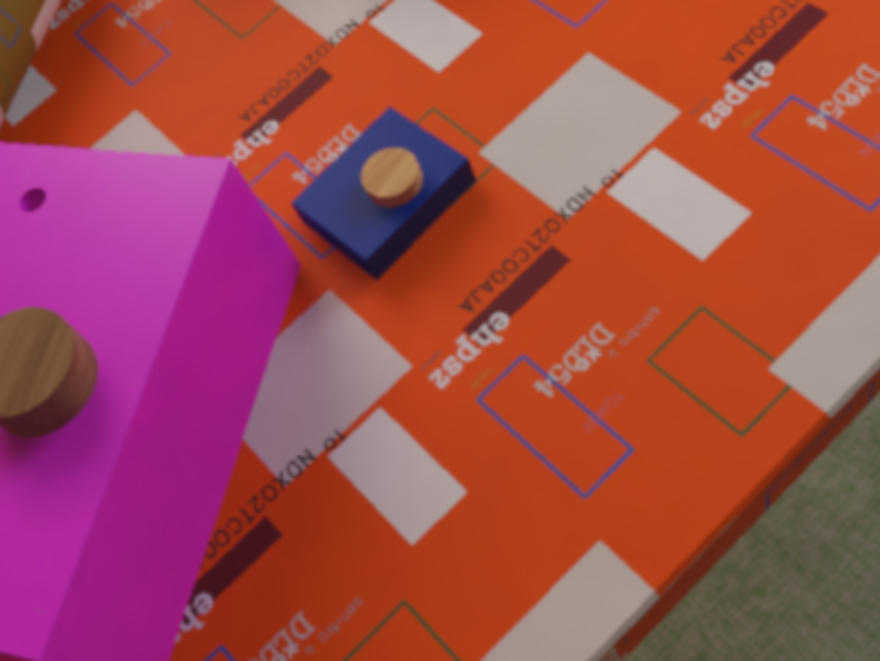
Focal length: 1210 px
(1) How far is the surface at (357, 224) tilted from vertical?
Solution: 90 degrees.
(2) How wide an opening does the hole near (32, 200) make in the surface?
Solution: 0.01 m.
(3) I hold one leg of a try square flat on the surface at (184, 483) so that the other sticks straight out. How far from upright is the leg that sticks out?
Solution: 90 degrees.
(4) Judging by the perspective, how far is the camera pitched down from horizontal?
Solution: 59 degrees.
